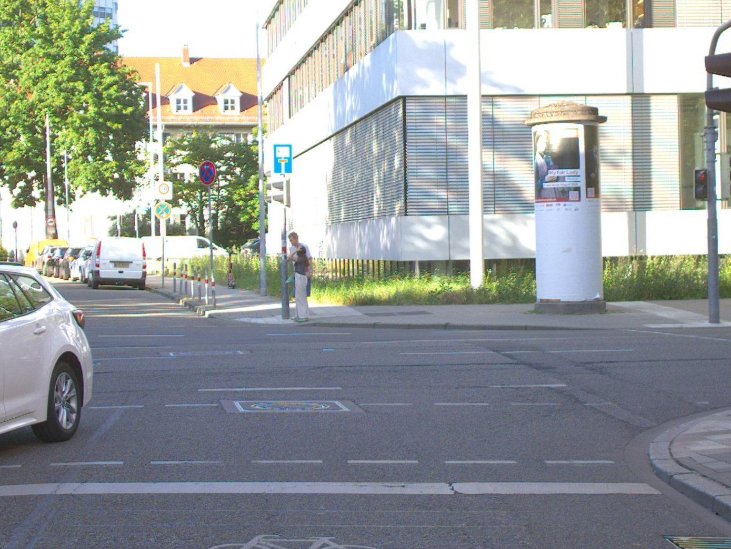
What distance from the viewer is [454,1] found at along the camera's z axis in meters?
48.0

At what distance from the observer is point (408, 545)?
9.35 meters

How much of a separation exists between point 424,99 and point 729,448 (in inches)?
1335

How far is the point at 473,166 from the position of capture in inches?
1860

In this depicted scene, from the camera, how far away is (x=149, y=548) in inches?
363

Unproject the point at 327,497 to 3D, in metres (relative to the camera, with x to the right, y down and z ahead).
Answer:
(-0.23, 1.36, 11.08)

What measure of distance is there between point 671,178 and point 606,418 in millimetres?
32638

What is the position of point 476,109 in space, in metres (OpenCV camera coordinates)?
(2.89, -4.29, 47.20)

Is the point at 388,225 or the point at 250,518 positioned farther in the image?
the point at 388,225

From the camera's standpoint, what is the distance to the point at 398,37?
51.9 m

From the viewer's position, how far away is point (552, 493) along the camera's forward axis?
11.4m

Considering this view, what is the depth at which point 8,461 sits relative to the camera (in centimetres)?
1293

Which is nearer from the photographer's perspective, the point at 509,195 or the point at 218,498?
the point at 218,498

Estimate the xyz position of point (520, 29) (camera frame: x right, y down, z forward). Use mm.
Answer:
(4047, -6347, 47202)

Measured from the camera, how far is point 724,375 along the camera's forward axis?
20.1m

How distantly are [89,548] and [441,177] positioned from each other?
1510 inches

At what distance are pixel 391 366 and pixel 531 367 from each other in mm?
1671

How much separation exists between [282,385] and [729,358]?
660 centimetres

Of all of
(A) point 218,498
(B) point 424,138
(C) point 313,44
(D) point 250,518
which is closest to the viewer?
(D) point 250,518

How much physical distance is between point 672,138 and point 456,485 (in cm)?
3719

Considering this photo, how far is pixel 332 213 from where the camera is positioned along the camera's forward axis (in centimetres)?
6936

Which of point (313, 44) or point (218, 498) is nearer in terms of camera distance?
point (218, 498)

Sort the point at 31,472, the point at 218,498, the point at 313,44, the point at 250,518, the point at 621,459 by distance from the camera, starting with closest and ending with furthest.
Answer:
1. the point at 250,518
2. the point at 218,498
3. the point at 31,472
4. the point at 621,459
5. the point at 313,44
